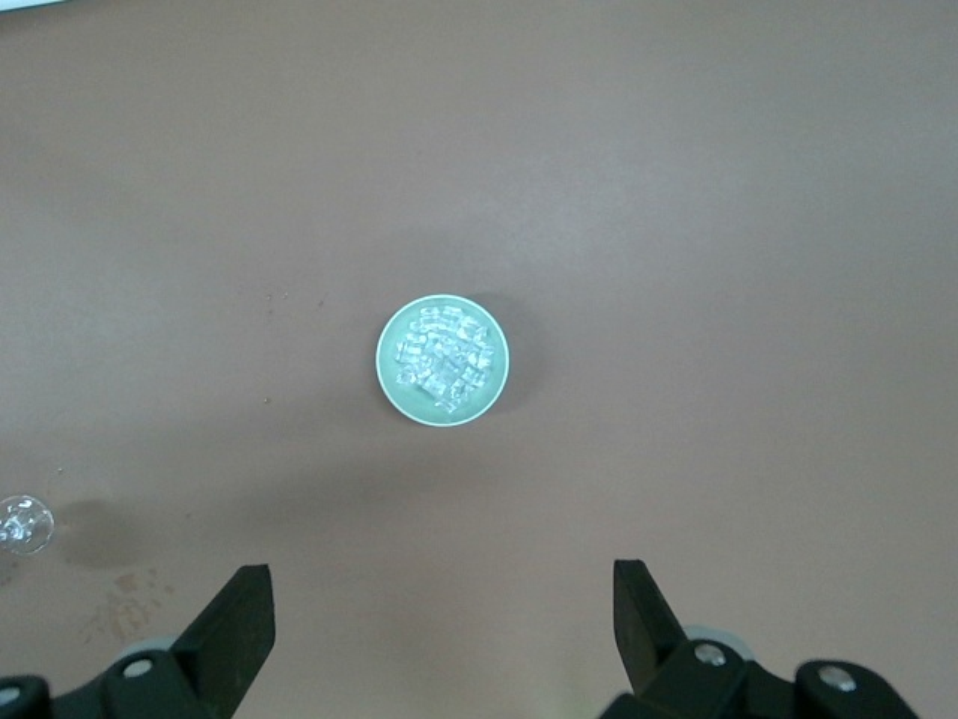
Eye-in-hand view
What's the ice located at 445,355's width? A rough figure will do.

Something like 98 mm.

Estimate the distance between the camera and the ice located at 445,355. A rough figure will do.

Roughly 612 mm.

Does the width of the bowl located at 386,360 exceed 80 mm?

yes

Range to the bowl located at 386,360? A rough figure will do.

608 mm.

